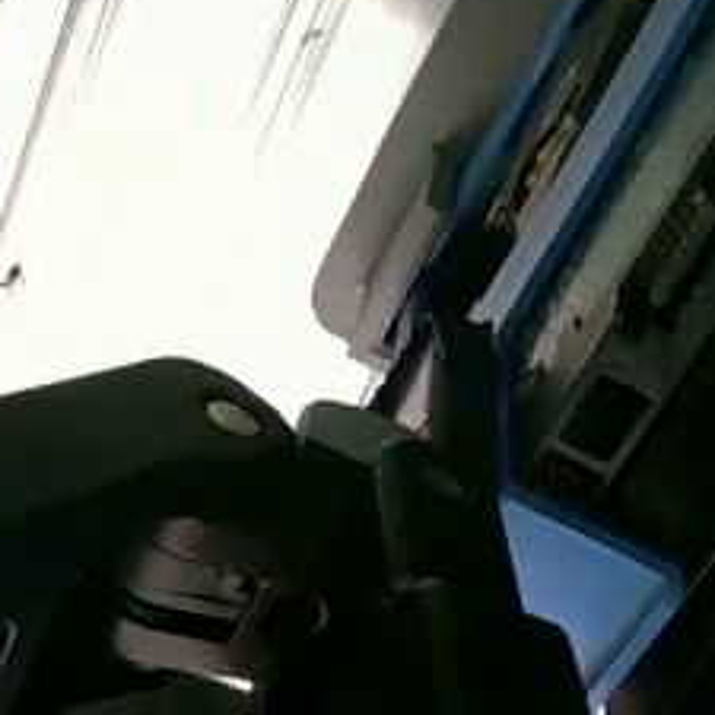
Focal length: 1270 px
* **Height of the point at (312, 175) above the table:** 0.0cm
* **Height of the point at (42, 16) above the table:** 0.0cm
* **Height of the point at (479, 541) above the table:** 17.6cm
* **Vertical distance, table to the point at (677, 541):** 16.4cm
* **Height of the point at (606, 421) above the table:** 16.2cm
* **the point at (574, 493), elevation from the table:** 16.3cm
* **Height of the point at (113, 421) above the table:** 18.0cm
